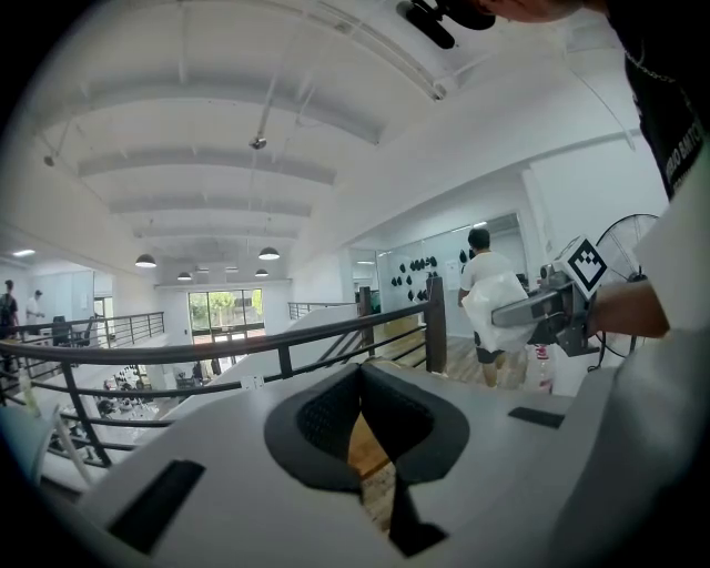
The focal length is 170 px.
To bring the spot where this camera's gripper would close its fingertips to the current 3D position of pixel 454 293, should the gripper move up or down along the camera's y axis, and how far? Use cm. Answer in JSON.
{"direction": "down", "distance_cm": 18.0}

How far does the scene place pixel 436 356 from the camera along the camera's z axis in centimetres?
168.8

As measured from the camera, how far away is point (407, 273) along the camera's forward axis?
433.6 cm

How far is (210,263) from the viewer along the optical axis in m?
4.650

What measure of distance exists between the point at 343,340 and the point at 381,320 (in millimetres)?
1567

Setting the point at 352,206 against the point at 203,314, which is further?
the point at 203,314

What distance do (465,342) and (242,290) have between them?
6.945 metres

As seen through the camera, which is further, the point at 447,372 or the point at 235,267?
the point at 235,267

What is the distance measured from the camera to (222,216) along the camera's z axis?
375.3 centimetres

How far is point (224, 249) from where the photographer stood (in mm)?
5136

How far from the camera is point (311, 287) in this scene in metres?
5.267

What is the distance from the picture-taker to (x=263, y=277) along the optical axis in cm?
592.1

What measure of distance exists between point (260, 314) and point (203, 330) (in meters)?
2.376

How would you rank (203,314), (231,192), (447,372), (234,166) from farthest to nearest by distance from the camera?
1. (203,314)
2. (231,192)
3. (234,166)
4. (447,372)

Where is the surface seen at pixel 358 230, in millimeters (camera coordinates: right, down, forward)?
(36, -924, 2866)

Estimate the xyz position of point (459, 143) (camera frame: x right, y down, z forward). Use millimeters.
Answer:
(1128, -1529, 1352)

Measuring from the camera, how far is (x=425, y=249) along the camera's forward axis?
12.709 ft

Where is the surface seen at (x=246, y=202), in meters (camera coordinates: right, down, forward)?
(-2.788, -2.042, 3.581)

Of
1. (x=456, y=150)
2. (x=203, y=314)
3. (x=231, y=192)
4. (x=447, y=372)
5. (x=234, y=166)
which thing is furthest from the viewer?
(x=203, y=314)

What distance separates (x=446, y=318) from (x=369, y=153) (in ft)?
12.207

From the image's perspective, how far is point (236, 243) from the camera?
17.452ft

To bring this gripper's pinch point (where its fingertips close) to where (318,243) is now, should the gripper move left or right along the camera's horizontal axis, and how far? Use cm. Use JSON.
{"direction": "left", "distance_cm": 98.7}

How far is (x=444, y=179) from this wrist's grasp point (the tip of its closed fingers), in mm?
2148

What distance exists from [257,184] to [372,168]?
99.89 inches

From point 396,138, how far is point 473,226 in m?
2.235

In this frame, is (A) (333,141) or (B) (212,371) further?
(B) (212,371)

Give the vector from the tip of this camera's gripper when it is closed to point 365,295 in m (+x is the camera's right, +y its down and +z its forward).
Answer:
(0.143, 0.169, 2.767)
